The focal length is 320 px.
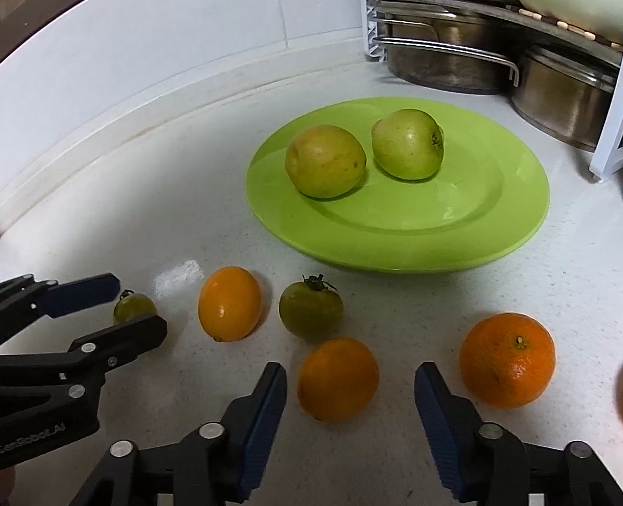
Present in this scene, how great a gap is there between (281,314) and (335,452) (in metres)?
0.07

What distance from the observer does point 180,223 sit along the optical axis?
0.23 m

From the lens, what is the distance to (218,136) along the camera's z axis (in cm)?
33.1

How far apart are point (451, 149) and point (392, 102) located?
0.280 ft

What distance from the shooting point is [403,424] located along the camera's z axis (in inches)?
4.59

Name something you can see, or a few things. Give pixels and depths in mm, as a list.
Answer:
- green plate [502,238]: 151 mm

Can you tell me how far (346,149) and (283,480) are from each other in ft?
0.58

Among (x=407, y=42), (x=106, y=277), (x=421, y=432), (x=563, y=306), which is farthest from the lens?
(x=407, y=42)

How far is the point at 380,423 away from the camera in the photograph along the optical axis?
119 millimetres

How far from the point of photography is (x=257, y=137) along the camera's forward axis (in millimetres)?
310

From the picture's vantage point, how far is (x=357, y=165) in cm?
18.9

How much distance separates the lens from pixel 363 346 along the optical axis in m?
0.12

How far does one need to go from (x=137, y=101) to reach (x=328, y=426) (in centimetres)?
47.4

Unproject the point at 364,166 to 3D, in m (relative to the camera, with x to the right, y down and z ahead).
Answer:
(0.032, -0.055, 0.195)

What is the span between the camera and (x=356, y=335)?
149mm

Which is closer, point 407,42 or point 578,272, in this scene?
point 578,272

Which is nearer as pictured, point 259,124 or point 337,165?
point 337,165

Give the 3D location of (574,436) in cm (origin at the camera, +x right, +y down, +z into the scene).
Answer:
(11.8, 8.2, 8.9)
